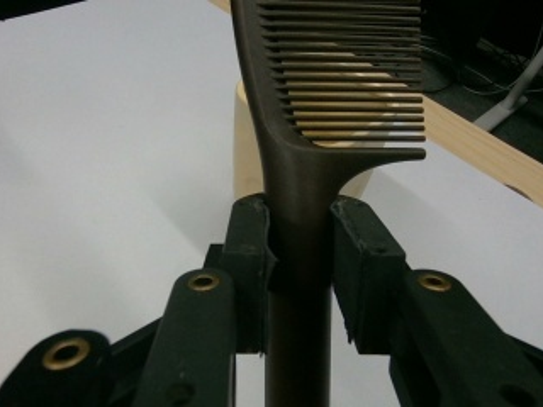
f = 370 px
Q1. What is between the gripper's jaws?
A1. The handle of a dark comb is between the jaws.

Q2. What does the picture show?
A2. A black robotic gripper holds a dark brown comb by its handle above a white surface, with a pale cream object behind it.

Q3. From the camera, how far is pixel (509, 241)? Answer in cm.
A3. 30.2

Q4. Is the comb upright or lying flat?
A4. Upright, teeth end up

